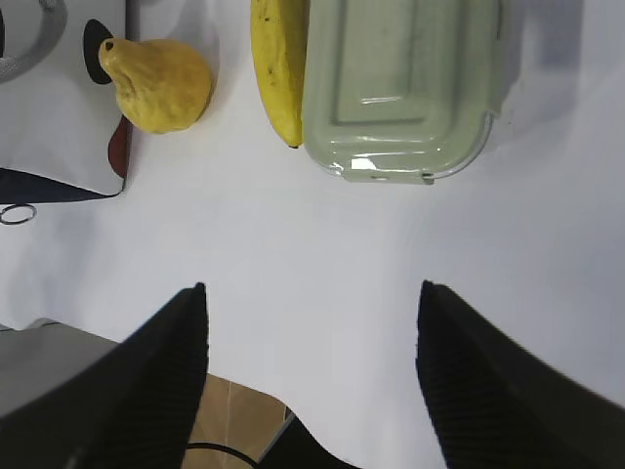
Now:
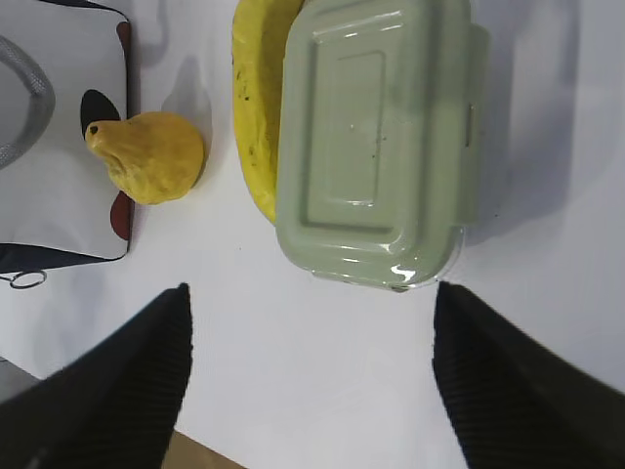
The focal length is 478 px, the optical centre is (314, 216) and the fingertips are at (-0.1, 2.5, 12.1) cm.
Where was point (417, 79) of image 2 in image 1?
out of view
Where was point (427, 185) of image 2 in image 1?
[460, 74]
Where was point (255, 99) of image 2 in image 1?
[276, 18]
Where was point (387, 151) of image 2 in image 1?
[420, 48]
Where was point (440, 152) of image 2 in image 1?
[474, 43]
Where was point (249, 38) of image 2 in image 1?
out of view
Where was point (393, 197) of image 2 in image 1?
[426, 90]
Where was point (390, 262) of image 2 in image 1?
[423, 150]
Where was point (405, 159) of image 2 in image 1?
[440, 52]
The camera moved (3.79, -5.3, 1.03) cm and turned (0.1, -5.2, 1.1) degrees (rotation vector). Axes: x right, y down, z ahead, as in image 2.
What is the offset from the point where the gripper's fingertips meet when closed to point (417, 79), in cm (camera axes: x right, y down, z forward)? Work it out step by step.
In image 1: out of view, so can't triangulate
Estimated depth ≈ 20.9 cm
Right of the camera = (x - centre x) * depth / focal length = (417 - 314) * 20.9 / 478 = 4.5 cm
Down from the camera = (y - centre y) * depth / focal length = (79 - 216) * 20.9 / 478 = -6.0 cm
From the fingertips = (right, down, depth) - fingertips = (4.5, -6.0, 20.9) - (-0.1, 2.5, 12.1) = (4.6, -8.5, 8.8) cm
Between the fingers? no
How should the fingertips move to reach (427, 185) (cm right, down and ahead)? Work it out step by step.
In image 1: (460, 74)
Lens distortion: small
Without the rotation = (460, 74) rotated by (-0.1, 5.2, -1.1) degrees = (506, 67)
Parallax in y = 67 - 185 = -118 px
Pixels from centre = 67 - 216 = -149 px
Depth = (focal length * move down - pixels from centre * move ahead) / parallax = (478 * (-5.3) - (-149) * 1.03) / (-118) = (-2533.4 - (-153.47)) / (-118) = -2379.93 / (-118) = 20.2 cm
Right of the camera = (x - centre x) * depth / focal length = (427 - 314) * 20.2 / 478 = 4.8 cm
Down from the camera = (y - centre y) * depth / focal length = (185 - 216) * 20.2 / 478 = -1.3 cm
From the fingertips = (right, down, depth) - fingertips = (4.8, -1.3, 20.2) - (-0.1, 2.5, 12.1) = (4.9, -3.8, 8.1) cm
Between the fingers? no
